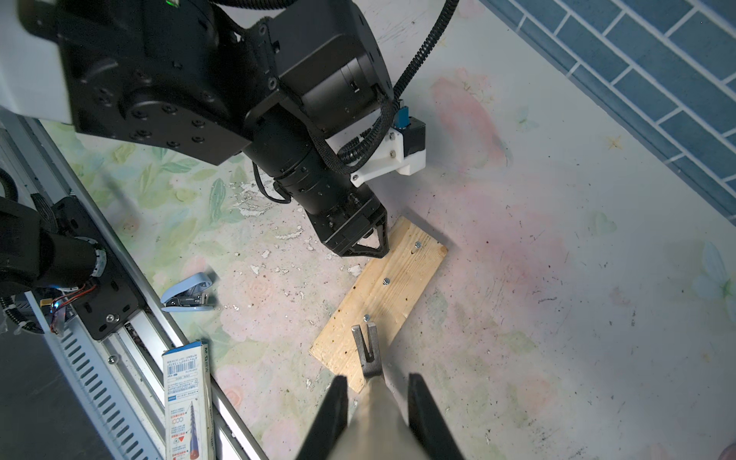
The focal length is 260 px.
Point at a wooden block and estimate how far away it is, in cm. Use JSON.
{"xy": [407, 265], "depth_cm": 34.0}
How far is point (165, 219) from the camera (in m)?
0.387
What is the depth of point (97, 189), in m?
0.396
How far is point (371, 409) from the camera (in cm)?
7.4
